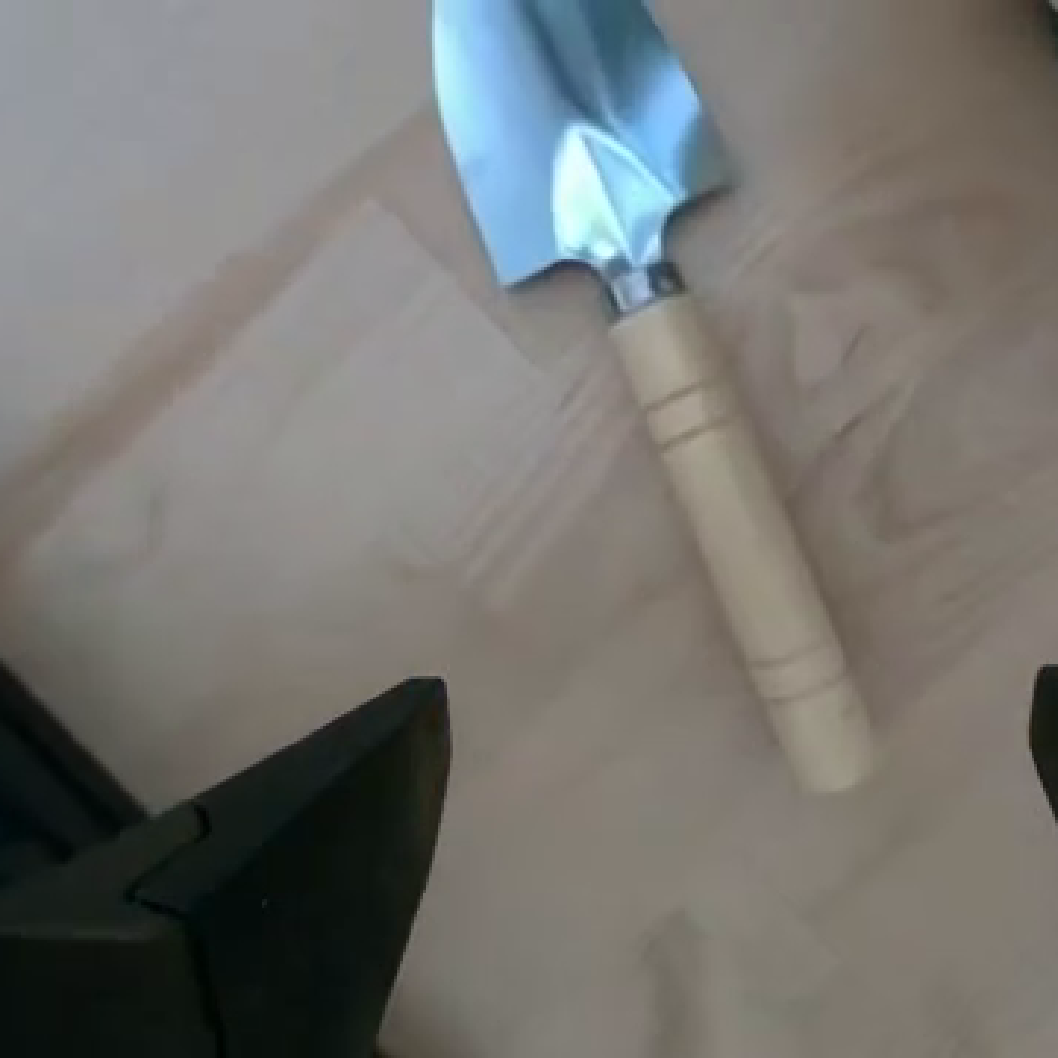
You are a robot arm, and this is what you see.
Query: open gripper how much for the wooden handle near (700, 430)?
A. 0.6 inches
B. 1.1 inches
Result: A.
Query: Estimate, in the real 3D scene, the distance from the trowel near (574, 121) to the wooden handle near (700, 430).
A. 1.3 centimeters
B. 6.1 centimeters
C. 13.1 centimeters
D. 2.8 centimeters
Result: B.
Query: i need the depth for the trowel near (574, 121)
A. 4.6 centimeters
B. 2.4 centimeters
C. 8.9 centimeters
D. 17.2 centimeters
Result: D.
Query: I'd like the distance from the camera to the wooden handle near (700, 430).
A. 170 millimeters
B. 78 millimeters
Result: A.
